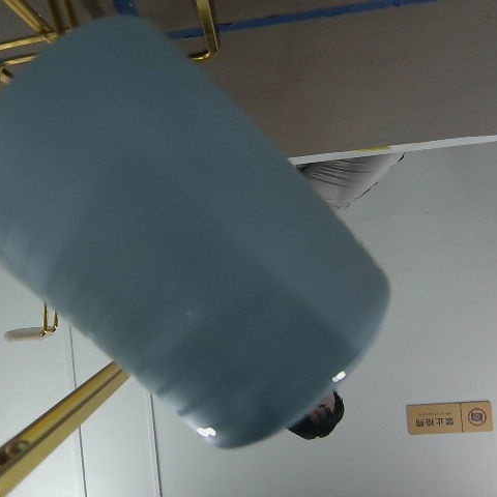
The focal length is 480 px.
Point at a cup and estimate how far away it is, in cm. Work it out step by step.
Pixel: (159, 237)
Edges: (6, 87), (345, 371)
Size in the image = sqrt((345 - 6)**2 + (371 - 87)**2) = 442 px
Physical size ~ 11.1 cm
Depth = focal length * physical size / size in the image = 480 * 11.1 / 442 = 12.1 cm
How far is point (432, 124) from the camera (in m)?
0.533
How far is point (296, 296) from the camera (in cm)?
12.1
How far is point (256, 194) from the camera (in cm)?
12.1
